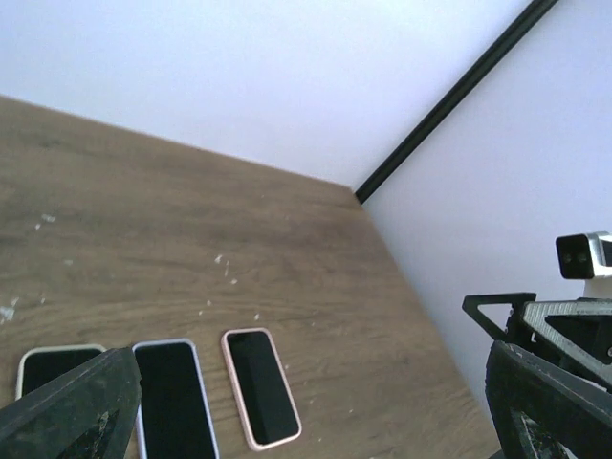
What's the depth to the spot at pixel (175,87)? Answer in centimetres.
65.3
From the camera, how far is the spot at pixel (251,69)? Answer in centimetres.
68.0
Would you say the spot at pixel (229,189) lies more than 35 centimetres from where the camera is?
Yes.
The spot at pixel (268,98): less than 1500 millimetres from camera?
Yes.
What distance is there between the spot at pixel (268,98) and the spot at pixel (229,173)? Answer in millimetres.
170
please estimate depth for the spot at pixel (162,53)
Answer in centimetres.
59.7
